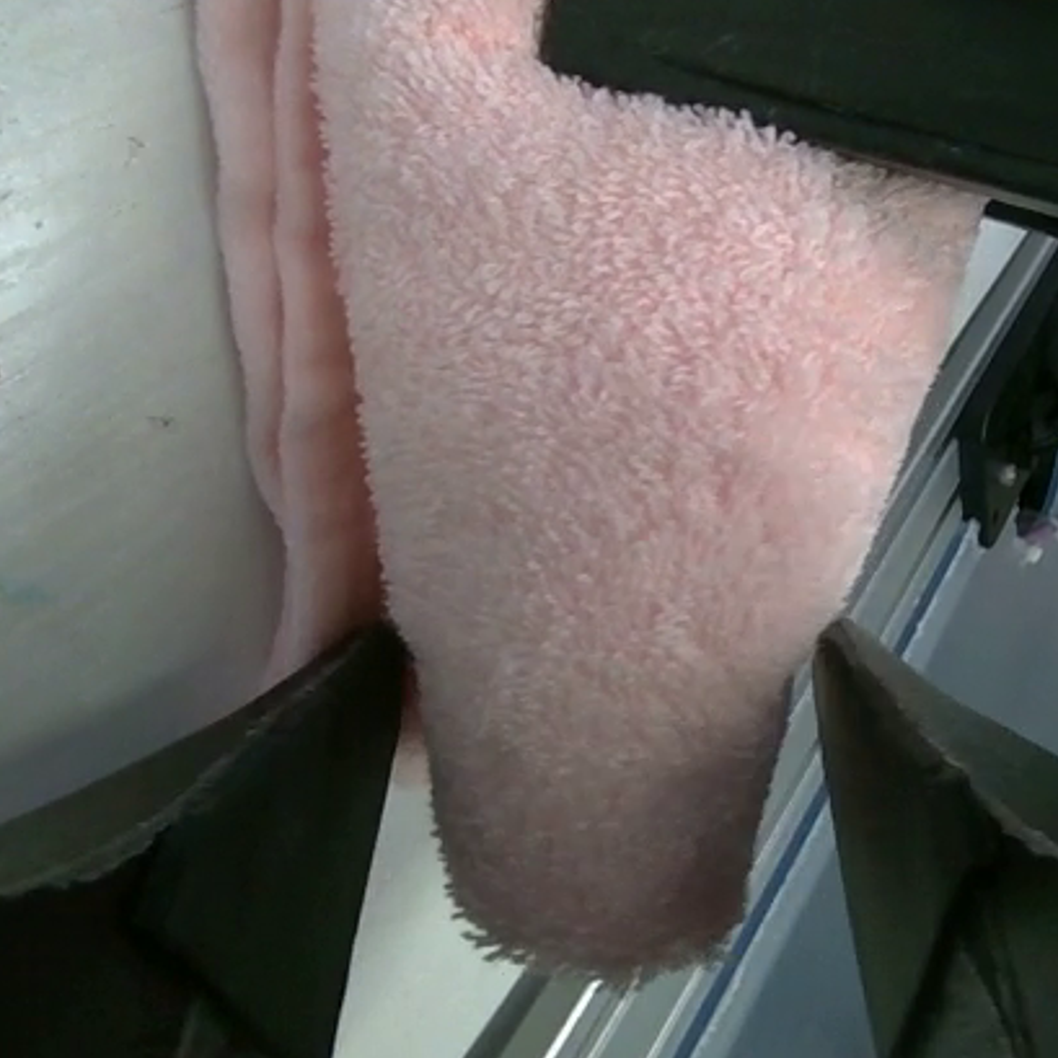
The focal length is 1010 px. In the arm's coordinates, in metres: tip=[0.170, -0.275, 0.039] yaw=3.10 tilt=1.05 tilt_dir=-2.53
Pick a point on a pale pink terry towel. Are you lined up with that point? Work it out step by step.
Pale pink terry towel: at (645, 327)
Spot straight below the gripper: (610, 632)
Gap right in the picture ≈ -0.016 m (as if seen from straight overhead; perspective puts the point's pixel right of the landing spot)
Gap up in the picture ≈ 0.048 m
Picture right, in the arm's axes = (cos(yaw), sin(yaw)) = (cos(3.10), sin(3.10)) = (-0.999, 0.042)
Picture up, in the arm's axes = (-sin(yaw), cos(yaw)) = (-0.042, -0.999)
Move = gap right × picture right + gap up × picture up = -0.016 × (-0.999, 0.042) + 0.048 × (-0.042, -0.999) = (0.014, -0.049) m
Goal = tip + move = (0.170, -0.275) + (0.014, -0.049) = (0.184, -0.324) m
Length of the move = √(0.014² + (-0.049)²) = 0.051 m
Lined up (within 0.02 m)? 0.051 ≥ 0.02, so no
